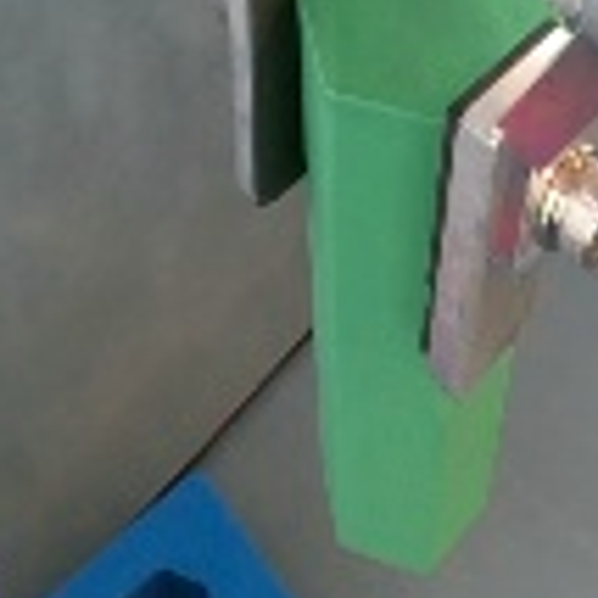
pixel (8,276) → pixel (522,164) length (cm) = 35
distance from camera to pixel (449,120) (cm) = 12
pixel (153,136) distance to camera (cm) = 46
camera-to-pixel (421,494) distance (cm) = 18
